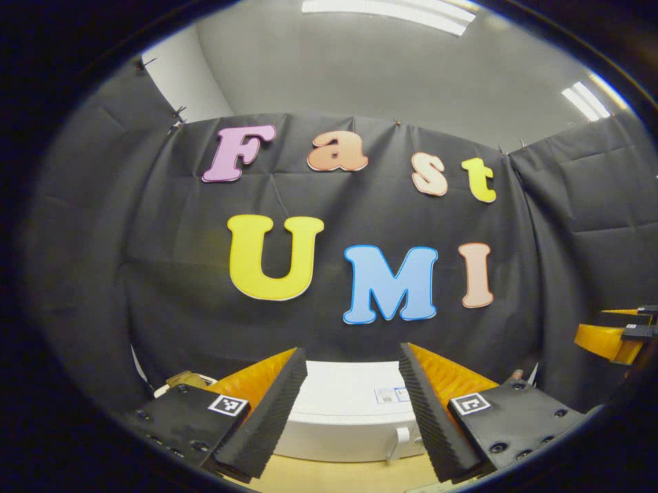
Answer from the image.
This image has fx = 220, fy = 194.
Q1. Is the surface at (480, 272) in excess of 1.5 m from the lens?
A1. No.

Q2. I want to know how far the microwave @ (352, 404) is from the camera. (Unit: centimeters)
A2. Approx. 34.0 cm.

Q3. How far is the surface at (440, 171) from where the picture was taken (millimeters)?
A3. Approx. 918 mm.

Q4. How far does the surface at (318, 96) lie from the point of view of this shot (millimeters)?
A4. Approx. 1838 mm.

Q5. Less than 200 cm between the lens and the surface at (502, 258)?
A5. Yes.

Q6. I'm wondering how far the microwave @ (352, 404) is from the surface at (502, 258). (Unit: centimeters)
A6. Approx. 94.7 cm.

